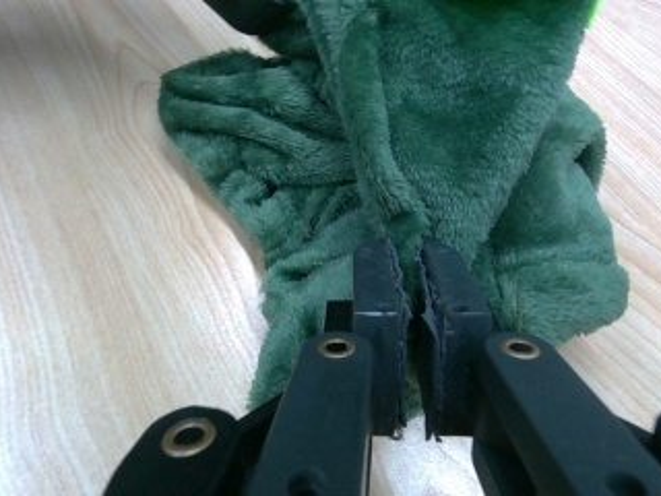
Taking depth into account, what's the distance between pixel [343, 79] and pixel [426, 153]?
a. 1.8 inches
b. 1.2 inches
b

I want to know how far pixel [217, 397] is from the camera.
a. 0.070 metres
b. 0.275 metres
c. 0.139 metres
c

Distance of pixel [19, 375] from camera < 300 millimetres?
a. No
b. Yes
b

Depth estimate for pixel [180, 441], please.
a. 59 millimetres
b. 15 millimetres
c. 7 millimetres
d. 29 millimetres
a

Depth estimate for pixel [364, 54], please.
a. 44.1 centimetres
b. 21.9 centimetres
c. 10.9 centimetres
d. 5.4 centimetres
c

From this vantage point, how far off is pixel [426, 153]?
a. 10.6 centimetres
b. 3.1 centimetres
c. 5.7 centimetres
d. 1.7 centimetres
a

